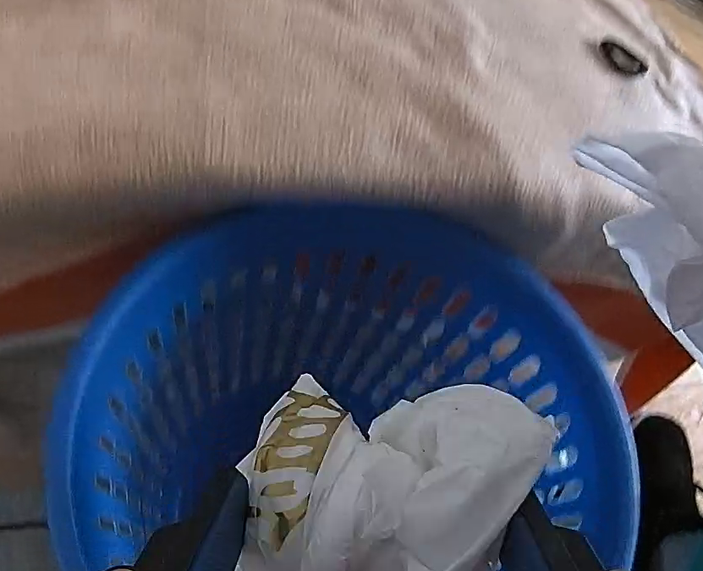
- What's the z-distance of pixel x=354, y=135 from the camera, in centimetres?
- 18.8 cm.
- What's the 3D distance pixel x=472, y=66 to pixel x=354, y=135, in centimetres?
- 8.5 cm.
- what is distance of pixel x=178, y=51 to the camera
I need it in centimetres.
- 18.4 cm.
